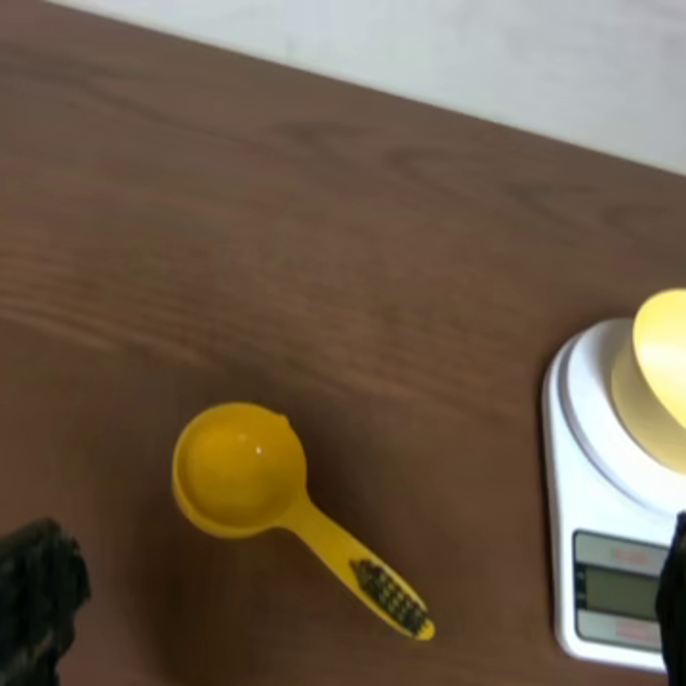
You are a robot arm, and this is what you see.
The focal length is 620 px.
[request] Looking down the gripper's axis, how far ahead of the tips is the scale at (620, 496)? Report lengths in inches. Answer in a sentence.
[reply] The remaining forward travel before the fingers are even with the scale at (620, 496) is 8.1in.
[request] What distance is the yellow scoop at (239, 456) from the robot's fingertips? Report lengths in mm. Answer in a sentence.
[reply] Measured from the fingertips, the yellow scoop at (239, 456) is 232mm away.
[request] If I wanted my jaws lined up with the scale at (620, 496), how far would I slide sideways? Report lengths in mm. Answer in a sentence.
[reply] To line the gripper up with the scale at (620, 496), it needs to move 139mm right.
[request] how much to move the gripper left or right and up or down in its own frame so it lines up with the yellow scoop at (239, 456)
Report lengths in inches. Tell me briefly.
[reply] It's 2.7in left and 4.7in down.
